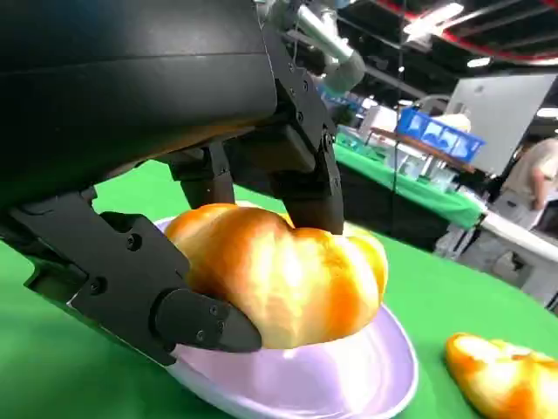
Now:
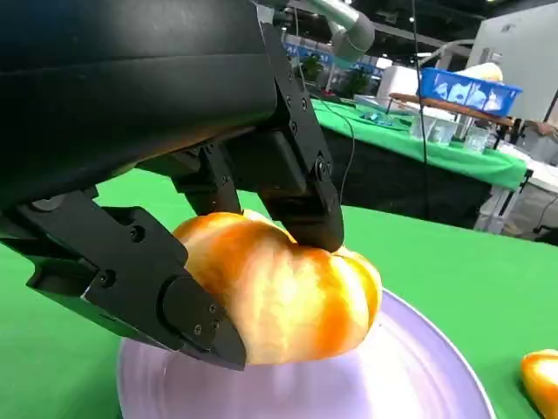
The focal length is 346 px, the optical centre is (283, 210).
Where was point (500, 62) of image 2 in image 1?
[470, 118]
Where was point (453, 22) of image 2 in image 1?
[436, 78]
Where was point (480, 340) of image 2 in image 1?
[418, 326]
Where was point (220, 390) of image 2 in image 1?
hidden
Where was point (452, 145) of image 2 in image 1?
[418, 180]
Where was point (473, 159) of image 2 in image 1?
[436, 195]
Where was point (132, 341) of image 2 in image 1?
hidden
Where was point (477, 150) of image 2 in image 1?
[440, 189]
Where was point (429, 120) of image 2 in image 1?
[402, 155]
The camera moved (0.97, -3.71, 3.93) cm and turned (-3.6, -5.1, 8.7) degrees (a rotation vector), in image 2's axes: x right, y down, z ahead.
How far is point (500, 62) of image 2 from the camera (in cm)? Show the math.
Same point in image 1: (470, 118)
Lens distortion: small
With the camera's turn undone = (470, 118) rotated by (3.6, 5.1, -8.7) degrees = (497, 57)
Parallax in y = 57 - 62 = -5 px, too small to triangulate
Depth ≈ 119.1 cm
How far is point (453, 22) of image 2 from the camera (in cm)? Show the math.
Same point in image 1: (436, 78)
Lens distortion: small
With the camera's turn undone = (436, 78) rotated by (3.6, 5.1, -8.7) degrees = (454, 20)
Parallax in y = 20 - 22 = -2 px, too small to triangulate
Depth ≈ 481.1 cm
